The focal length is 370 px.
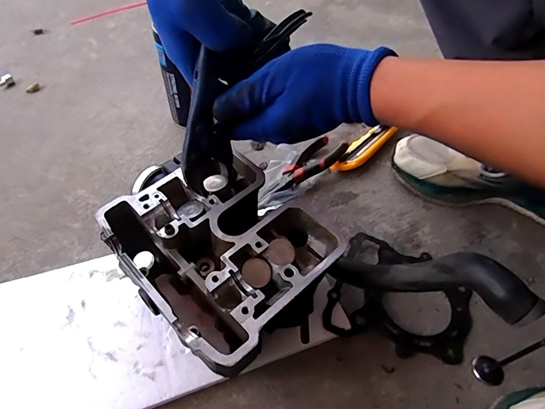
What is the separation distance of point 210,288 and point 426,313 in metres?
0.247

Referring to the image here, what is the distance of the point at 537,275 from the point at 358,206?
0.693 feet

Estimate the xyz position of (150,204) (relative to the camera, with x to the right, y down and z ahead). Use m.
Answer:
(-0.111, 0.000, 0.331)

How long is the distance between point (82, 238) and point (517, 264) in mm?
514

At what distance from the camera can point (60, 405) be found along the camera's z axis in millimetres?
304

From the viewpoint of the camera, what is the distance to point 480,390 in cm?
35.3

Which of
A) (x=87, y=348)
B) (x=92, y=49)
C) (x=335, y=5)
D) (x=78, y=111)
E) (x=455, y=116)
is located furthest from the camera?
(x=335, y=5)

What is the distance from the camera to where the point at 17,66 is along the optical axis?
2.107 feet

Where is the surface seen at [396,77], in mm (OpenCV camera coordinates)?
(87, -90, 279)

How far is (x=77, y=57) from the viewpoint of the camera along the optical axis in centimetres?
66.8

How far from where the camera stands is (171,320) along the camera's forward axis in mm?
266

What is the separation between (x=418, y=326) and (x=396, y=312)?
0.025 meters

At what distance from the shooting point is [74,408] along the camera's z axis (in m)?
0.303

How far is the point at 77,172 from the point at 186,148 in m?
0.272

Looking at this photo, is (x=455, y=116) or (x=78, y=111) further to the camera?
(x=78, y=111)

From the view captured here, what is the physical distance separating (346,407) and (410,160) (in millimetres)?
303

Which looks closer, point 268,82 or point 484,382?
point 268,82

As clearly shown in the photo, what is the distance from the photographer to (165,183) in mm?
349

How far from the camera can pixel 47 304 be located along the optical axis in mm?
359

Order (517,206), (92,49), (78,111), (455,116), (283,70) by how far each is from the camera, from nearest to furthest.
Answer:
(455,116), (283,70), (517,206), (78,111), (92,49)

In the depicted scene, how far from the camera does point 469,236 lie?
0.465m

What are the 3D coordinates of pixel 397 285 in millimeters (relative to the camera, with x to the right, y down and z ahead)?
(106, 71, 322)
